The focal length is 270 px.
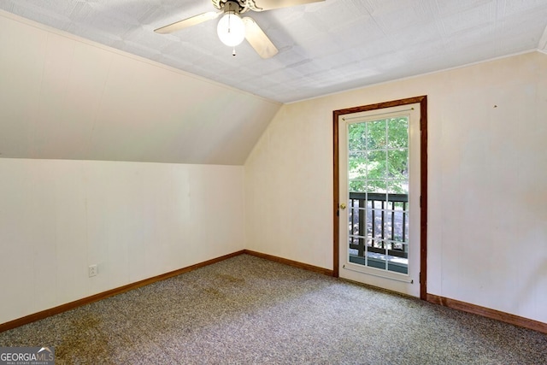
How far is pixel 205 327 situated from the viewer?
2.32m

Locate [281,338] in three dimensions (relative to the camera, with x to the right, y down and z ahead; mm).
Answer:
(66, 1276, 2164)

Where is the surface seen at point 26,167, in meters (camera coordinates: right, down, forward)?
(-2.23, -0.14, 2.40)

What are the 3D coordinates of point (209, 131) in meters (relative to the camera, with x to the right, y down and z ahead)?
(-0.83, -0.67, 3.45)

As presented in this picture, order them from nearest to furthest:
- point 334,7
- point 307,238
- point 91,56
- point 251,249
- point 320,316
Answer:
point 334,7 < point 91,56 < point 320,316 < point 307,238 < point 251,249

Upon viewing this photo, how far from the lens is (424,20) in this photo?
180 cm

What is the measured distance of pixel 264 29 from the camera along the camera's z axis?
1.87 metres

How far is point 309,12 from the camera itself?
1681 mm

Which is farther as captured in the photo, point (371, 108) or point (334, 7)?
point (371, 108)

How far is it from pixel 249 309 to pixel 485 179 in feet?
8.38

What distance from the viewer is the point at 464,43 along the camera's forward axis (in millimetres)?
2105

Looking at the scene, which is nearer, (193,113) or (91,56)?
(91,56)

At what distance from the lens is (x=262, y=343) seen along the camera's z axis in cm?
211

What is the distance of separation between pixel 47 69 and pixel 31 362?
84.6 inches

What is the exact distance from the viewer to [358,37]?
2.01m

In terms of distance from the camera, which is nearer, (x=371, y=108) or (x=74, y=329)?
(x=74, y=329)

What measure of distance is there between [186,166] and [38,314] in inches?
83.9

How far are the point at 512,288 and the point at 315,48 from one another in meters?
2.70

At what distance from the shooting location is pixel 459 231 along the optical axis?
2.59 m

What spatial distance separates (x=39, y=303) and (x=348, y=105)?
12.5 feet

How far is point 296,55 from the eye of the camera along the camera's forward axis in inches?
89.8

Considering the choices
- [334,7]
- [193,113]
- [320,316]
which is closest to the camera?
[334,7]

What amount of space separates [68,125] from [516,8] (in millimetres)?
3492
